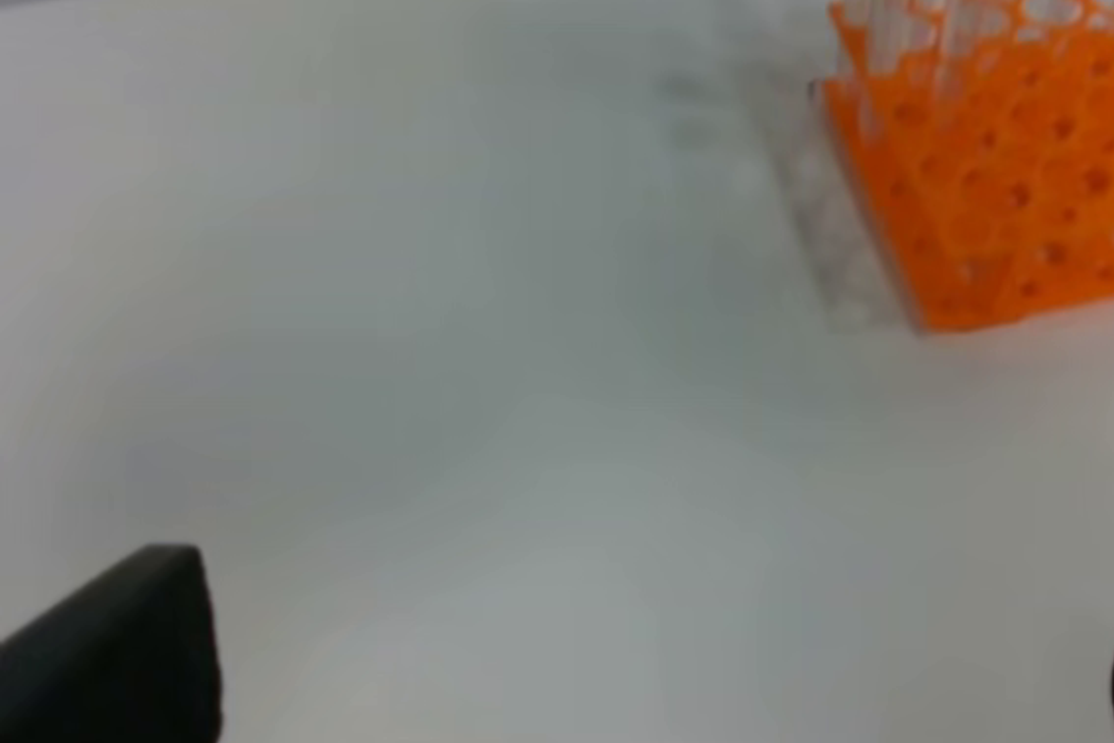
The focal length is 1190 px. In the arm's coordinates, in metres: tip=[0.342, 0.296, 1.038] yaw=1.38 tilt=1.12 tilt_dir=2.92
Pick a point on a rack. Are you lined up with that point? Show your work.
Rack: at (1061, 148)
Going straight down, the gripper lands: below the picture
Gap right in the picture ≈ 0.181 m
Gap up in the picture ≈ 0.310 m
Picture right, in the arm's axes = (cos(yaw), sin(yaw)) = (cos(1.38), sin(1.38)) = (0.190, 0.982)
Picture up, in the arm's axes = (-sin(yaw), cos(yaw)) = (-0.982, 0.190)
Move = gap right × picture right + gap up × picture up = 0.181 × (0.190, 0.982) + 0.310 × (-0.982, 0.190) = (-0.270, 0.237) m
Target = tip + move = (0.342, 0.296) + (-0.270, 0.237) = (0.072, 0.533) m
Distance to move = √((-0.270)² + 0.237²) = 0.359 m
Lined up (within 0.02 m)? 0.359 ≥ 0.02, so no
